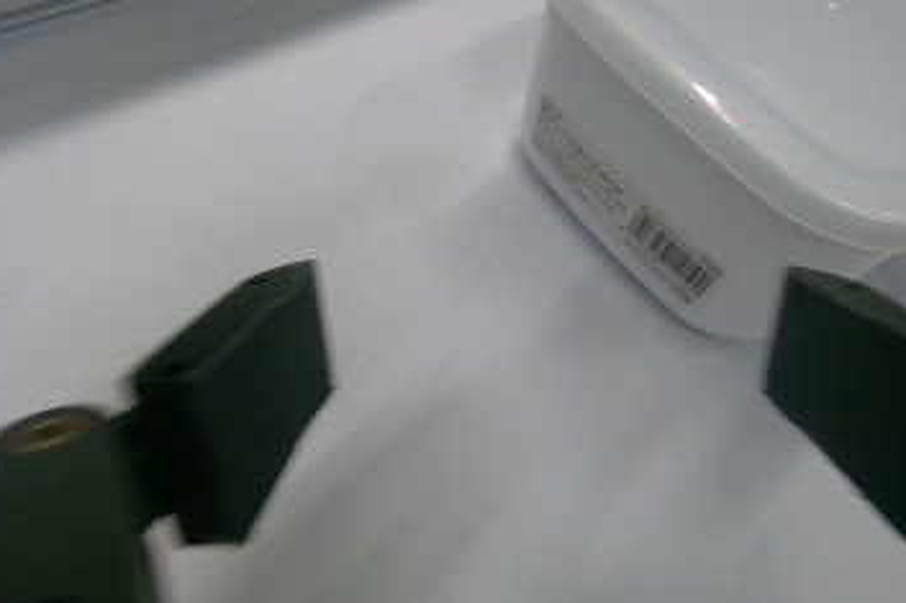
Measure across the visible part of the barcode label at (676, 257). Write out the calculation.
Actual size ≈ 2.8 cm
Edges: (633, 215), (708, 289)
Size in the image = √((708 − 633)² + (289 − 215)²) = 105 px
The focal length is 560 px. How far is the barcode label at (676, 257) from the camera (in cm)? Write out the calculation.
Distance = focal length × actual size / size in the image = 560 × 2.8 / 105 = 14.9 cm
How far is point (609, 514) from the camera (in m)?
0.131
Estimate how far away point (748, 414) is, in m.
0.152
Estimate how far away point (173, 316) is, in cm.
13.5
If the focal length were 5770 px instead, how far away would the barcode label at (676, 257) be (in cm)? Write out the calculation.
Distance = focal length × actual size / size in the image = 5770 × 2.8 / 105 = 153.9 cm
